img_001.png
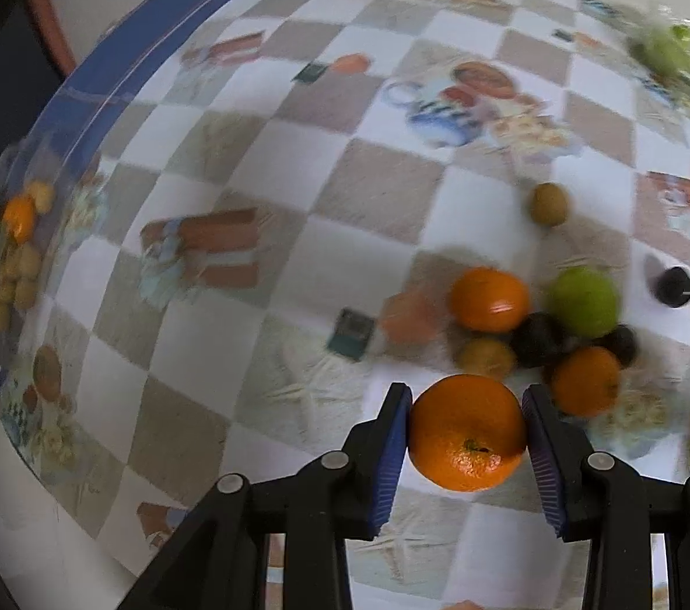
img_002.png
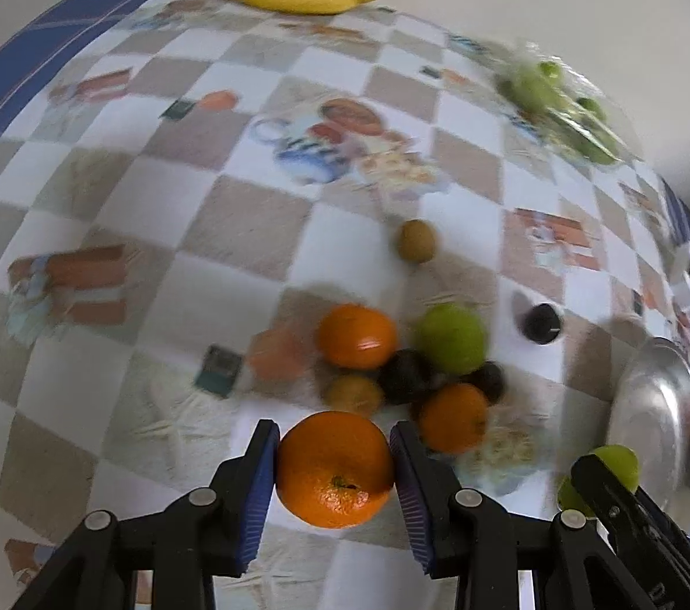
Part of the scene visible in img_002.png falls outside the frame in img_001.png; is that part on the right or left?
Right

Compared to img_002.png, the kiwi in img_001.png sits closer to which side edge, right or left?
Right

